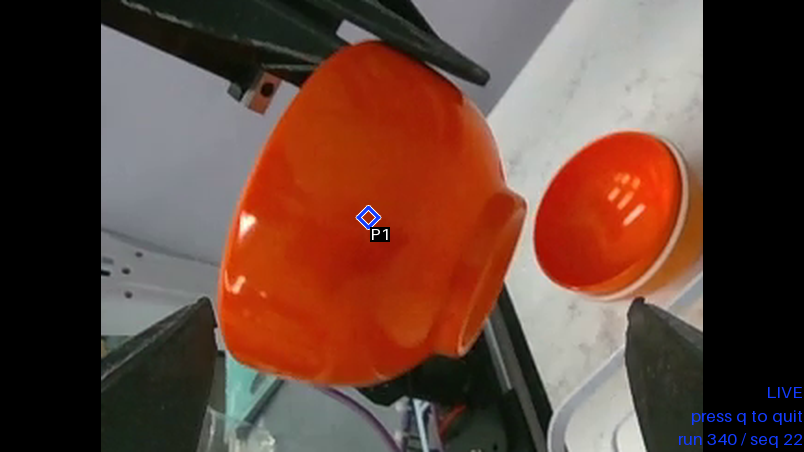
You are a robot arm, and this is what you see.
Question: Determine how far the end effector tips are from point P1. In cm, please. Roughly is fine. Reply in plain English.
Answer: 4 cm away.

